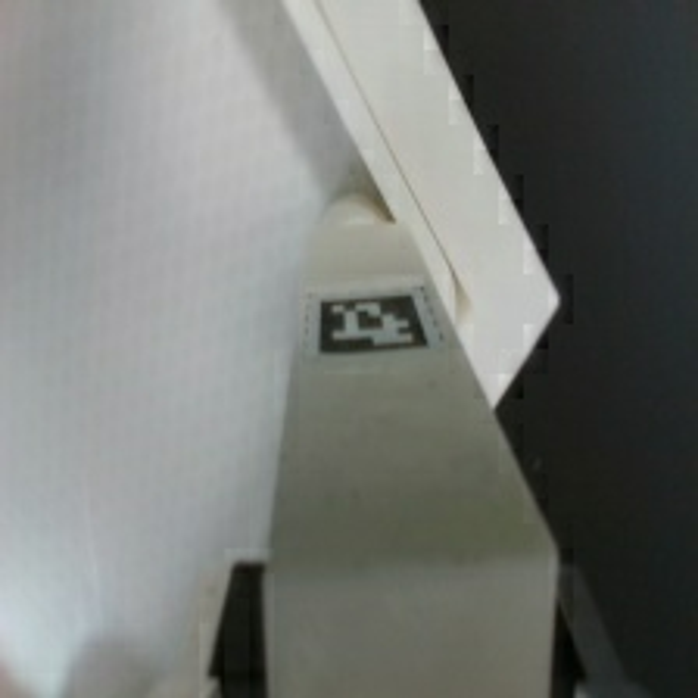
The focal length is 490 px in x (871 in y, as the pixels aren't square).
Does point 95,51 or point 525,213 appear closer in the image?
point 95,51

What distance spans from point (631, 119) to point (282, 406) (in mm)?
139

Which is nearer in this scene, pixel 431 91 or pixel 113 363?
pixel 431 91

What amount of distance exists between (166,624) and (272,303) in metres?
0.09

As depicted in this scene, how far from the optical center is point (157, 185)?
0.17 metres

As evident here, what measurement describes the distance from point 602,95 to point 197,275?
0.484ft

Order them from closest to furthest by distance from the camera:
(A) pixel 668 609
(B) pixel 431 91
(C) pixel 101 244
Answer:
(B) pixel 431 91
(C) pixel 101 244
(A) pixel 668 609

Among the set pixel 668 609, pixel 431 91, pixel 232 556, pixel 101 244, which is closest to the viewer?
pixel 431 91

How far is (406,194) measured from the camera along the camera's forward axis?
0.15m

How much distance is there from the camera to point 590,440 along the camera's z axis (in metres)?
0.20

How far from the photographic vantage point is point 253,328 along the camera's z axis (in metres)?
0.18

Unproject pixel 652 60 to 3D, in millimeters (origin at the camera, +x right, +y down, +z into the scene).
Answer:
(105, -56, 174)

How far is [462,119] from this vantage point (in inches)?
5.78

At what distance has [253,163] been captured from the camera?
0.17 meters

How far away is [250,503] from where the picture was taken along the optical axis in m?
0.19

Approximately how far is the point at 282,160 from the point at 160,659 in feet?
0.40

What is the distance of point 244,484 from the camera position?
189mm

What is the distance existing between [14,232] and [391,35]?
0.13 meters

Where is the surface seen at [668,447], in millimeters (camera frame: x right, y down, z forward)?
(128, 24, 201)

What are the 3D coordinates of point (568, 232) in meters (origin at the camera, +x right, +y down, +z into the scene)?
(0.079, -0.023, 0.182)

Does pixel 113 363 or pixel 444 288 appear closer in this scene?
pixel 444 288

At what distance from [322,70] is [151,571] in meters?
0.13

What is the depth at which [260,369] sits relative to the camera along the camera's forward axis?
0.596 ft
